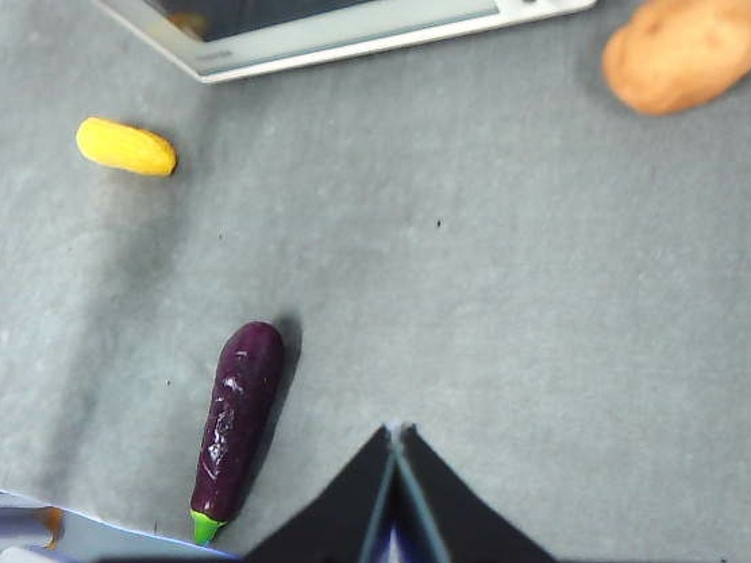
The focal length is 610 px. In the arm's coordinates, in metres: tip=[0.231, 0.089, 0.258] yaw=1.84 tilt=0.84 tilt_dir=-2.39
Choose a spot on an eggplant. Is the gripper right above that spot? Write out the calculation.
Eggplant: at (250, 358)
Where the gripper would land: (603, 507)
Gap right in the picture ≈ -0.231 m
Gap up in the picture ≈ 0.106 m
Picture right, in the arm's axes = (cos(yaw), sin(yaw)) = (cos(1.84), sin(1.84)) = (-0.266, 0.964)
Picture up, in the arm's axes = (-sin(yaw), cos(yaw)) = (-0.964, -0.266)
Move = gap right · picture right + gap up · picture up = -0.231 · (-0.266, 0.964) + 0.106 · (-0.964, -0.266) = (-0.041, -0.251) m
New position = tip + move = (0.231, 0.089) + (-0.041, -0.251) = (0.190, -0.162) m
Length of the move = √((-0.041)² + (-0.251)²) = 0.254 m
Lined up (within 0.02 m)? 0.254 ≥ 0.02, so no
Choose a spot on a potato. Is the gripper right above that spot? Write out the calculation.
Potato: at (680, 53)
Where the gripper would land: (603, 507)
Gap right in the picture ≈ 0.076 m
Gap up in the picture ≈ 0.232 m
Picture right, in the arm's axes = (cos(yaw), sin(yaw)) = (cos(1.84), sin(1.84)) = (-0.266, 0.964)
Picture up, in the arm's axes = (-sin(yaw), cos(yaw)) = (-0.964, -0.266)
Move = gap right · picture right + gap up · picture up = 0.076 · (-0.266, 0.964) + 0.232 · (-0.964, -0.266) = (-0.244, 0.012) m
New position = tip + move = (0.231, 0.089) + (-0.244, 0.012) = (-0.013, 0.101) m
Length of the move = √((-0.244)² + 0.012²) = 0.244 m
Lined up (within 0.02 m)? 0.244 ≥ 0.02, so no
